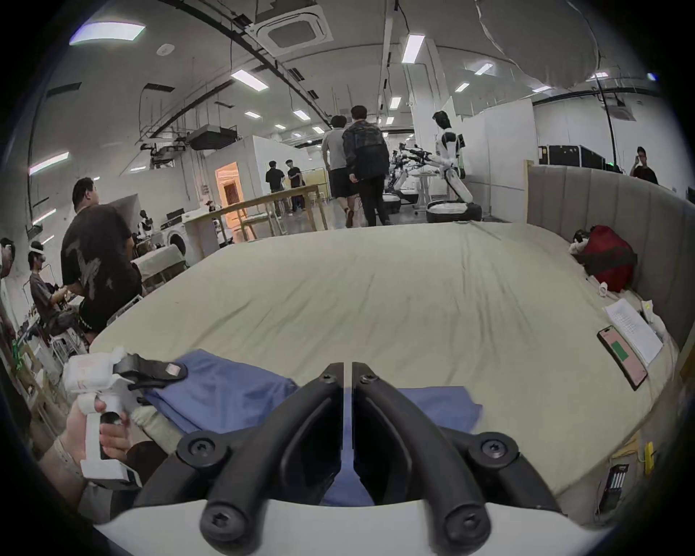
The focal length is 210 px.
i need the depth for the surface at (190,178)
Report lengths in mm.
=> 5399 millimeters.
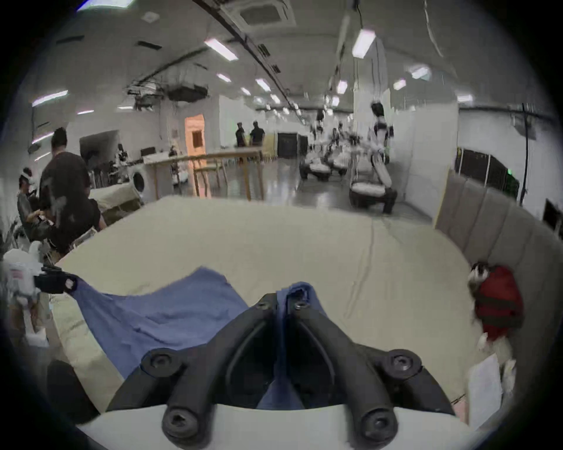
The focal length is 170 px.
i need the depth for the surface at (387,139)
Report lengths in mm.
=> 1689 millimeters.
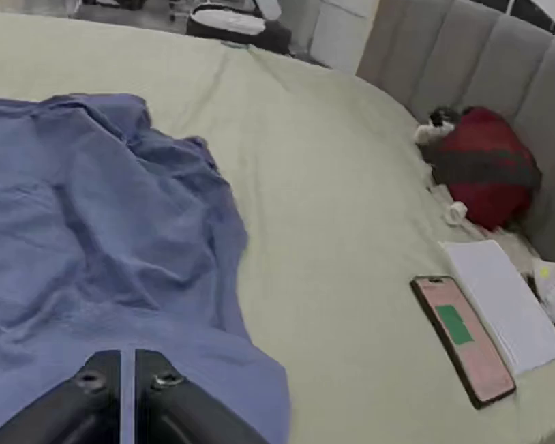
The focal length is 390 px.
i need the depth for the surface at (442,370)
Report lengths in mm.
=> 353 millimeters.
